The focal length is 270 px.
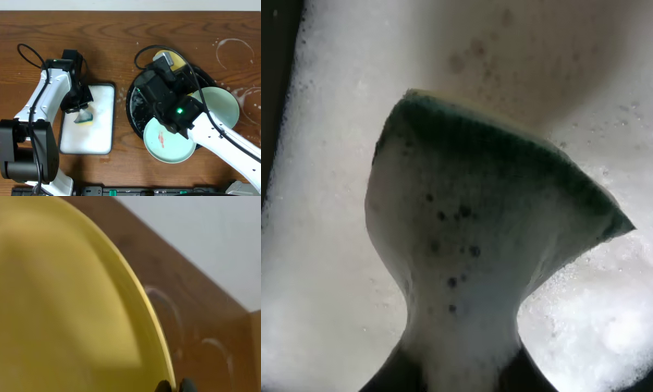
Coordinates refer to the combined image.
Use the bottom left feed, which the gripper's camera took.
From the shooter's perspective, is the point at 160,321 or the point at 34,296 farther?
the point at 160,321

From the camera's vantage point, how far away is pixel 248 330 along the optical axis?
2.587 ft

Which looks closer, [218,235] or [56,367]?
[56,367]

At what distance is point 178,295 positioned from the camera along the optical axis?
1.889 feet

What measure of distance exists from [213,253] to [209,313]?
0.15 meters

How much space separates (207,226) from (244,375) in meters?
0.41

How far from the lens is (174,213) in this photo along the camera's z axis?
0.55 metres

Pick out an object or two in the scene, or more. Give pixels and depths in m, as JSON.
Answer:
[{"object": "yellow plate", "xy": [17, 321], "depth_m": 0.132}]

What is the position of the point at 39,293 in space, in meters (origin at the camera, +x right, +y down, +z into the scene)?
(-0.040, 0.000, 0.127)

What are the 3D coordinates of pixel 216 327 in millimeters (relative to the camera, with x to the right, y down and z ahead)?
(221, 87, 652)

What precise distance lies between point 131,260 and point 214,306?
0.969 feet

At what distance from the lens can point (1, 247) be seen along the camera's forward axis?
133mm

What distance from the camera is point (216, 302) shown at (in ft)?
2.29

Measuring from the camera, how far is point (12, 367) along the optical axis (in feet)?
0.44

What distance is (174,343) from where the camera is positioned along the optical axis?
0.51m

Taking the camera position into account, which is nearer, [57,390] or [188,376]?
[57,390]

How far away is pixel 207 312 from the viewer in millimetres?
644

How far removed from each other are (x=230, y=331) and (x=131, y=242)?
1.250 ft
